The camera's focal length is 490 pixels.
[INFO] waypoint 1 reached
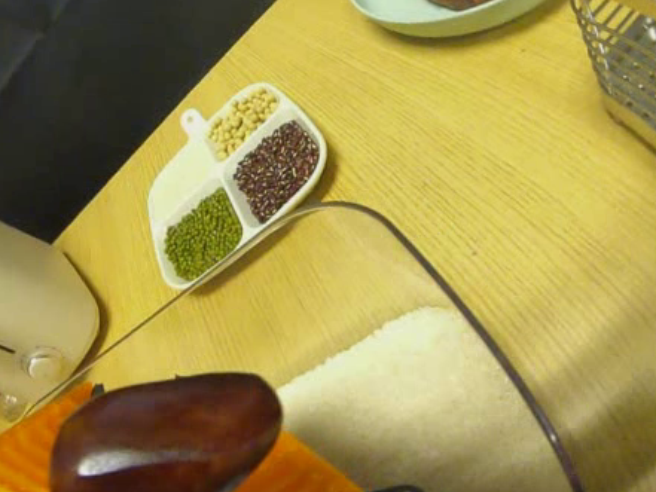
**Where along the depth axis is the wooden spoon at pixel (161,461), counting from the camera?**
About 6.0 centimetres

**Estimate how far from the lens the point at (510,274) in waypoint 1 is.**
About 21.5 centimetres

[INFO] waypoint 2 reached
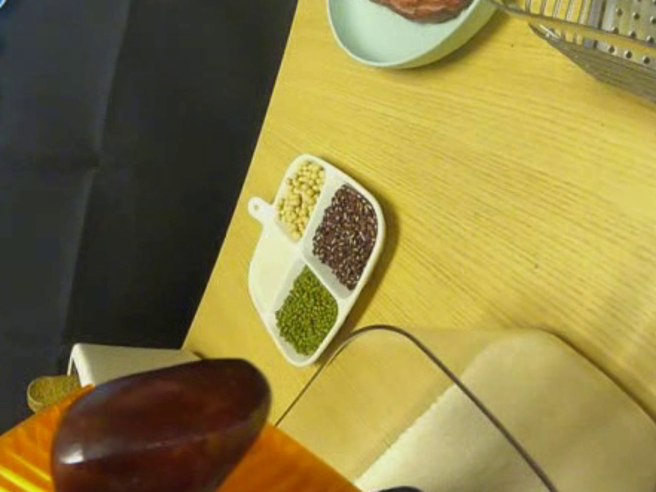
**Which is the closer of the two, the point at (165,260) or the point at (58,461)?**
The point at (58,461)

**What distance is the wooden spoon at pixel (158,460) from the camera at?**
About 5.9 centimetres

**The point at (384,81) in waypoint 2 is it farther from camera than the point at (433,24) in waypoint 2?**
Yes

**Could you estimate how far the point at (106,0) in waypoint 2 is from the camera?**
About 45.5 centimetres

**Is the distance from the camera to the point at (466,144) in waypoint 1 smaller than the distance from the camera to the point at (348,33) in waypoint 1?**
Yes

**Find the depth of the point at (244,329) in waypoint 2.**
About 49.7 centimetres

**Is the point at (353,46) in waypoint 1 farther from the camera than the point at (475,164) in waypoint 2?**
Yes

